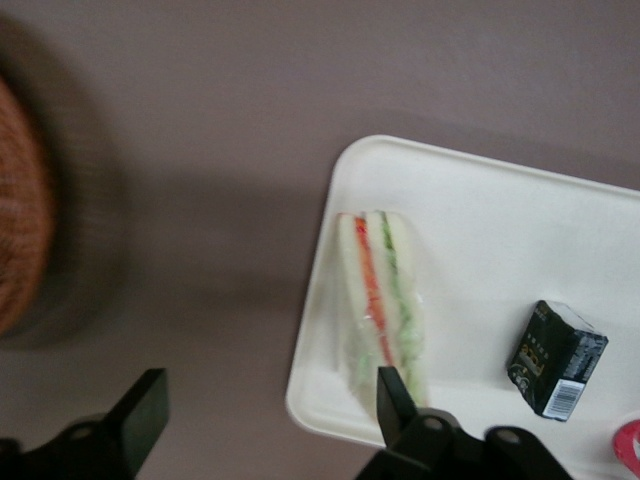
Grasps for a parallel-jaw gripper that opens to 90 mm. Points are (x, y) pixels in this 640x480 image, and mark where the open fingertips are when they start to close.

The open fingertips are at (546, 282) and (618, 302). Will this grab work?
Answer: No

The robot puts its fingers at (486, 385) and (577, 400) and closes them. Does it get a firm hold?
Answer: Yes

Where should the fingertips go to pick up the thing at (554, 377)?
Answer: [[498, 344], [589, 388]]

